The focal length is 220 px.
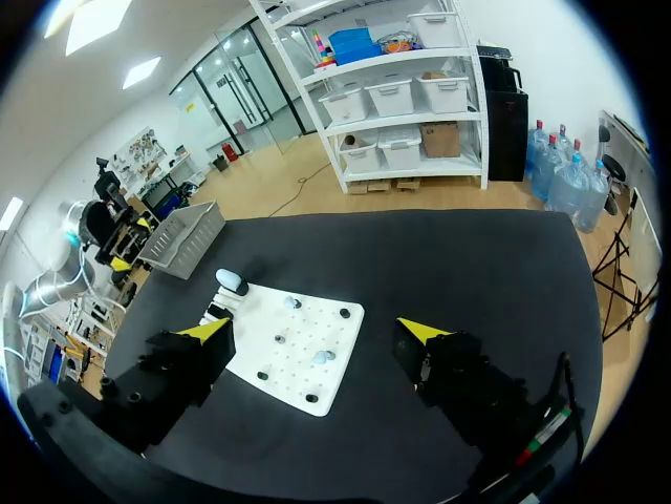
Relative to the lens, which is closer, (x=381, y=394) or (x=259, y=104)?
(x=381, y=394)

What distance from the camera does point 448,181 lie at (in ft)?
4.852

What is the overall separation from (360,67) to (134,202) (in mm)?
3668

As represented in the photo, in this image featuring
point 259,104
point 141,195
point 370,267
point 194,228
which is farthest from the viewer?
point 141,195

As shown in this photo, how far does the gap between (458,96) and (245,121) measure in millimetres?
3917

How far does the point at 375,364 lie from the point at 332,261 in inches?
7.29

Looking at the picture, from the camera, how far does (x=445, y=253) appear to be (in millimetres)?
294

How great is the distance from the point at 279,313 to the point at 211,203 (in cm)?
43.5

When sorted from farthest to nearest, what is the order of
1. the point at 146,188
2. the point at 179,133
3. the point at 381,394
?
the point at 179,133 → the point at 146,188 → the point at 381,394

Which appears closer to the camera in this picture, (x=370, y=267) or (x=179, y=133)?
(x=370, y=267)

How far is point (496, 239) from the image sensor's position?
266 millimetres

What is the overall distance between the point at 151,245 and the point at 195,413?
2.186 ft

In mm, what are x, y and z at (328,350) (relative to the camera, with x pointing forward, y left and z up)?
(263, -9, -135)

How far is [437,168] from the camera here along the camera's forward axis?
136.7 centimetres

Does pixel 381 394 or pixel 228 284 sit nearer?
pixel 381 394

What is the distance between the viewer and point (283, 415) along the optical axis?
22.0cm

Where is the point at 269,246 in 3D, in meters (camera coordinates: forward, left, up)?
(0.463, 0.110, -0.003)

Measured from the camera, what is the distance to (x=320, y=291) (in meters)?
0.338

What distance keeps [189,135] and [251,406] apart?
5515 mm

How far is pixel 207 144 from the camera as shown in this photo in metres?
4.311

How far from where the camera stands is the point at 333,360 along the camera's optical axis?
0.249 meters

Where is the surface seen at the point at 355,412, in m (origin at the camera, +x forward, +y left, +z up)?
(0.199, -0.039, -0.191)

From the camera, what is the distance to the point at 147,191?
305.5cm
